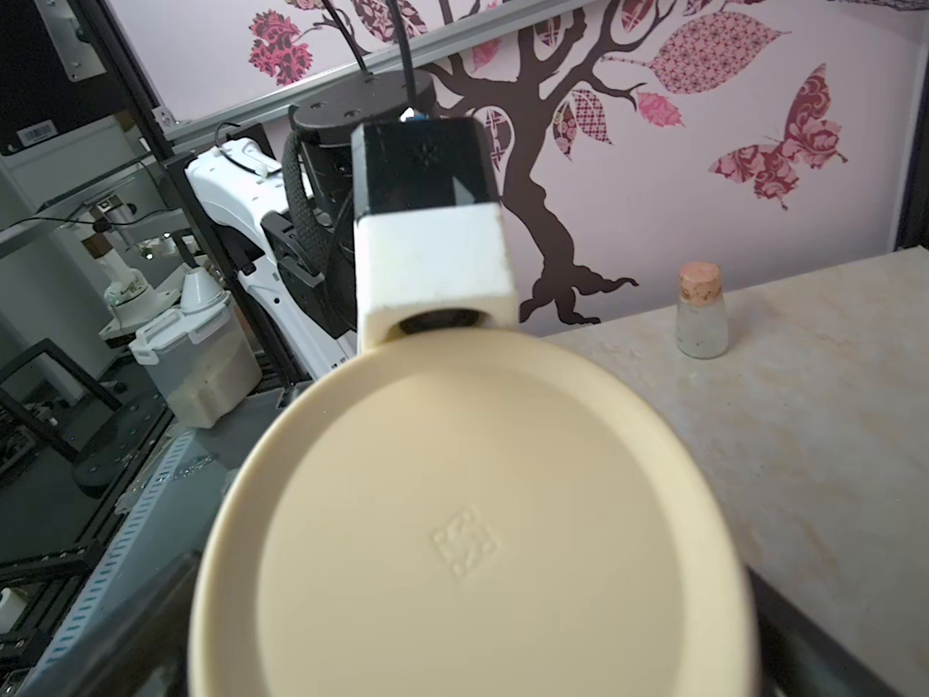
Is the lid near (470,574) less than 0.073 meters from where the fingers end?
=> yes
